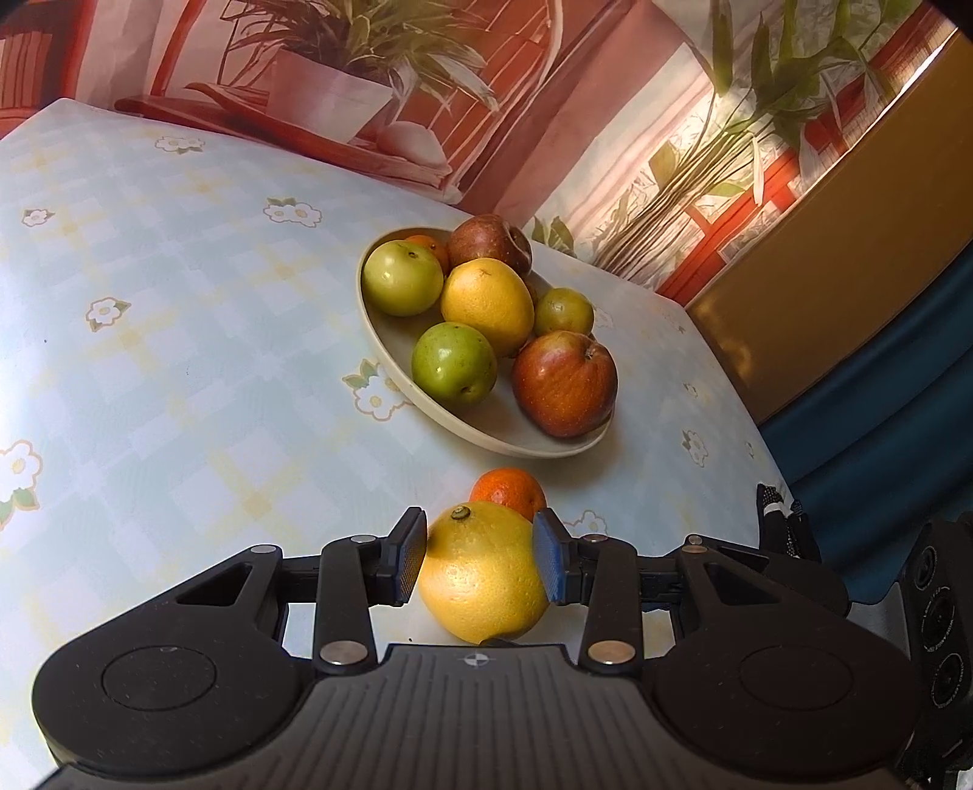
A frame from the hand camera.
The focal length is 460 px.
**If a loop walks image rows from top to bottom, which of the green apple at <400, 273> or the large yellow citrus fruit at <481, 585> does it hit first?**
The green apple

**If the large yellow citrus fruit at <481, 585> gets picked up only if it is not farther from the camera than the green apple, does the large yellow citrus fruit at <481, 585> get picked up?**
Yes

**If the two objects were actually the same size, which would look bigger in the image, the large yellow citrus fruit at <481, 585> or the green apple?**
The large yellow citrus fruit

